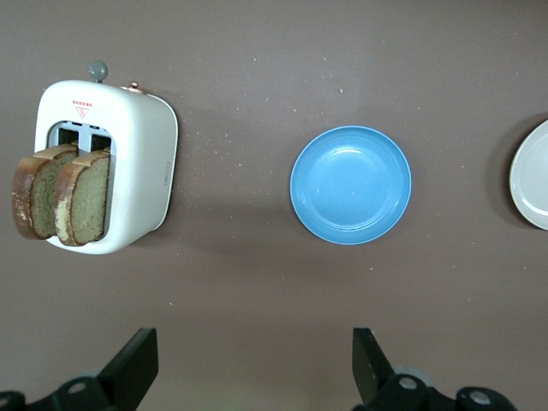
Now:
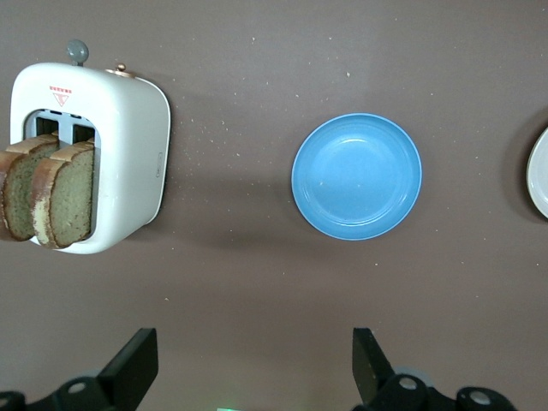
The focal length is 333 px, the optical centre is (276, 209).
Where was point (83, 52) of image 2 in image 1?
[103, 71]
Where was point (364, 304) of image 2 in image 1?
[360, 307]
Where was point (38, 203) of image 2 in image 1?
[60, 202]
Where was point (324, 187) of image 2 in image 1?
[320, 195]
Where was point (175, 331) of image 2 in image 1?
[179, 336]
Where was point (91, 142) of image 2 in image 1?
[107, 151]
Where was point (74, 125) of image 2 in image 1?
[93, 135]
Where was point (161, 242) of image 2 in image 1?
[167, 248]
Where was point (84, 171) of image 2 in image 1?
[100, 176]
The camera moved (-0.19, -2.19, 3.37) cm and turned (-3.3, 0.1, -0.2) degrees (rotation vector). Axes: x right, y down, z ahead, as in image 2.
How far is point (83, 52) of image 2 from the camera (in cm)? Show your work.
Match in image 1: (103, 71)
Lens distortion: small
Without the rotation = (103, 71) rotated by (3.3, -0.1, 0.2) degrees = (98, 47)
Parallax in x = 98 - 83 = 15 px
Pixels from centre = 98 - 276 = -178 px
Depth = (focal length × move right - pixels from centre × move ahead) / parallax = (333 × (-0.19) - (-178) × 3.37) / 15 = (-63.27 - (-599.86)) / 15 = 536.59 / 15 = 35.8 cm
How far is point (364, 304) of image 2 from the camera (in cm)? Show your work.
Match in image 1: (360, 307)
Lens distortion: small
Without the rotation = (360, 307) rotated by (3.3, -0.1, 0.2) degrees = (358, 287)
Parallax in y = 287 - 304 = -17 px
Pixels from centre = 287 - 209 = 78 px
Depth = (focal length × move down - pixels from centre × move ahead) / parallax = (333 × (-2.19) - 78 × 3.37) / (-17) = (-729.27 - 262.86) / (-17) = -992.13 / (-17) = 58.4 cm
